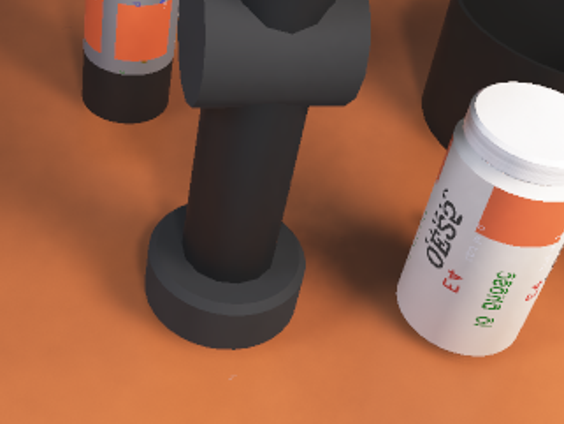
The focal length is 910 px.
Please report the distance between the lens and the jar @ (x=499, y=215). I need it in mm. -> 434 mm
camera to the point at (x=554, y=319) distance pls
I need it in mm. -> 539 mm
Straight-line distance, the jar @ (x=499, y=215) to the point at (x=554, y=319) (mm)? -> 131 mm
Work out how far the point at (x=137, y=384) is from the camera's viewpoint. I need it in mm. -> 456 mm
